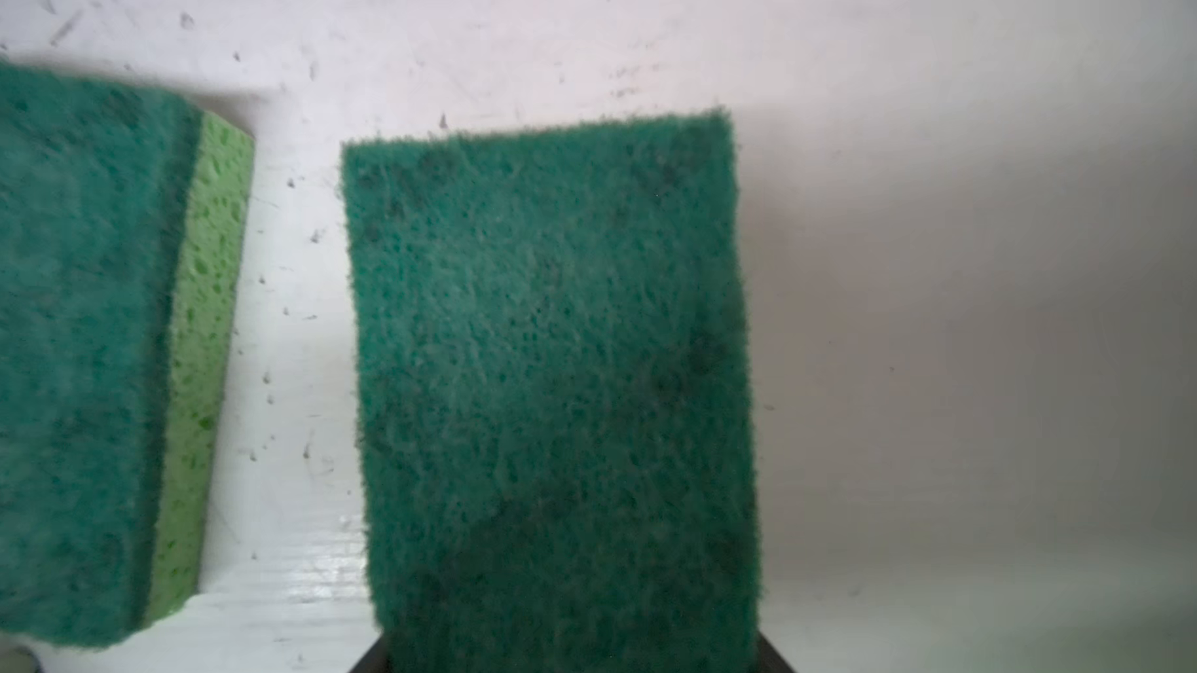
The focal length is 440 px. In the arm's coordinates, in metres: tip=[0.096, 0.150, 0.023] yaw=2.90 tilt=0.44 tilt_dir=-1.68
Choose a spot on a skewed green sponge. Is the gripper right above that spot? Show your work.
Skewed green sponge: pixel (97, 179)
Where the gripper would land: (572, 592)
Error right in the picture ≈ -0.100 m
Error up in the picture ≈ 0.091 m
Picture right, in the arm's axes = (cos(yaw), sin(yaw)) = (cos(2.90), sin(2.90)) = (-0.971, 0.239)
Picture up, in the arm's axes = (-sin(yaw), cos(yaw)) = (-0.239, -0.971)
Move = error right × picture right + error up × picture up = -0.100 × (-0.971, 0.239) + 0.091 × (-0.239, -0.971) = (0.075, -0.112) m
Goal = tip + move = (0.096, 0.150) + (0.075, -0.112) = (0.171, 0.038) m
Distance to move = √(0.075² + (-0.112)²) = 0.135 m
Lined up (within 0.02 m)? 0.135 ≥ 0.02, so no
